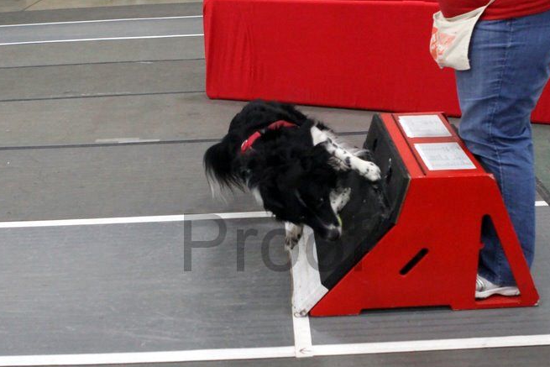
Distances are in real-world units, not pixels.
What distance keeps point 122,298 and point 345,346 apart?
0.95 m

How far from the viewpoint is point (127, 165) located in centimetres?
371

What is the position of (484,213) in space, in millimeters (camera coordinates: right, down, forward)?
(768, 111, 2173)

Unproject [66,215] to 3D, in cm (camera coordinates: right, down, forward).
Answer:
(-111, 17, 314)

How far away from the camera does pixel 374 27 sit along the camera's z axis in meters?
4.18

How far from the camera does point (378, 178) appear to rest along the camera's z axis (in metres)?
2.45

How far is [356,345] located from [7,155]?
279cm

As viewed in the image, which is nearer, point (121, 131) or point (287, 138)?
point (287, 138)

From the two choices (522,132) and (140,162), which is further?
(140,162)

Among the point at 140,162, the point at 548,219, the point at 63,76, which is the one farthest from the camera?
the point at 63,76

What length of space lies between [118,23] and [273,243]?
5.70 meters

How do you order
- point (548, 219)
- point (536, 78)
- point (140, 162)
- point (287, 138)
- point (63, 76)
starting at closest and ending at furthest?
point (536, 78), point (287, 138), point (548, 219), point (140, 162), point (63, 76)

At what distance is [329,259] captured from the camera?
7.87 ft

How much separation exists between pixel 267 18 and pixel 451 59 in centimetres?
258

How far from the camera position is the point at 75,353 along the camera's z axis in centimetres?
218

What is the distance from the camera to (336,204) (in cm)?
235

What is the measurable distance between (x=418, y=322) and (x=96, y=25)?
21.5 feet

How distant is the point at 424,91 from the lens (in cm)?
417

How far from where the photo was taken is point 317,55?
4384mm

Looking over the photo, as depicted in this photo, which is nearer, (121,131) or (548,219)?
(548,219)

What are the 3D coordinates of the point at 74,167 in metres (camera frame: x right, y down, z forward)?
(-1.26, -0.10, 3.70)

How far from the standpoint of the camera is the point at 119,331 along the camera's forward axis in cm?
229

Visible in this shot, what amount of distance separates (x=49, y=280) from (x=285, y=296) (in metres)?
1.05
